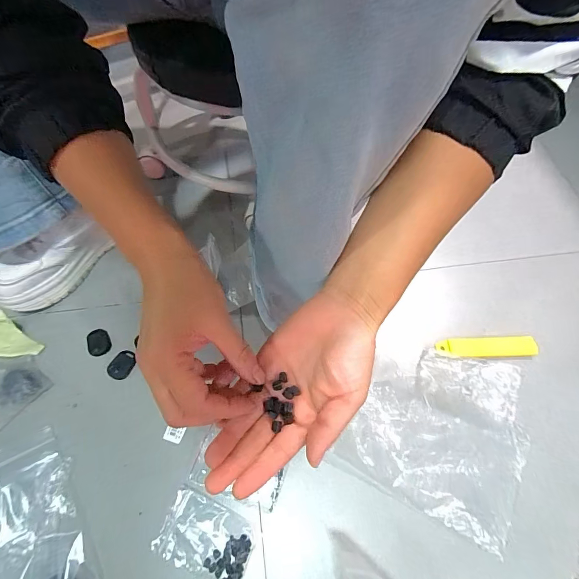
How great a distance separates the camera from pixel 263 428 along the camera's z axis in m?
0.222

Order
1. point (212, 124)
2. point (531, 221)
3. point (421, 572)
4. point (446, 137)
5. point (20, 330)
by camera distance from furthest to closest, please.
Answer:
point (212, 124)
point (531, 221)
point (20, 330)
point (421, 572)
point (446, 137)

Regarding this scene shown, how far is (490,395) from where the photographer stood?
0.430m

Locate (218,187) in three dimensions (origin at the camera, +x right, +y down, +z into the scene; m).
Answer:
(-0.103, -0.146, 0.483)

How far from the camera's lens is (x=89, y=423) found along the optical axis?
396 mm

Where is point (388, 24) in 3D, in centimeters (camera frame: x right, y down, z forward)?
(3.4, -9.3, 12.4)

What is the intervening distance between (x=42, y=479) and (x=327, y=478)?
0.323 m

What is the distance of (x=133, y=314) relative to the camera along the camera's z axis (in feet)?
1.562

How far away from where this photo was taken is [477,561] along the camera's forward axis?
35.0 centimetres

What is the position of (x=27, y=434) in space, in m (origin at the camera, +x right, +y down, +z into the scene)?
(-0.311, 0.172, 0.376)

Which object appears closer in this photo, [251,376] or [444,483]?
[251,376]

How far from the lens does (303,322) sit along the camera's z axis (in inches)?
9.49

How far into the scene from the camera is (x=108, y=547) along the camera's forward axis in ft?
1.088

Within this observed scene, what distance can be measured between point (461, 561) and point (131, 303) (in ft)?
1.677

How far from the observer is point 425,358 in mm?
447

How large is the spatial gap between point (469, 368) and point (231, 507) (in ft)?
1.116

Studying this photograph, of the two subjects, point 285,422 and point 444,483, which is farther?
point 444,483

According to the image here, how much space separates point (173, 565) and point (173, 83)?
534 millimetres

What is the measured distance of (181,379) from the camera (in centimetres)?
19.3

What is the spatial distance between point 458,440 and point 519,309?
22.2cm

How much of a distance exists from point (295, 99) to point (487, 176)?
0.469ft

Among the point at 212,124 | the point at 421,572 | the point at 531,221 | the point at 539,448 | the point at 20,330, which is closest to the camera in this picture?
the point at 421,572

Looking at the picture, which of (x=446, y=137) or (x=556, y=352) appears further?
(x=556, y=352)
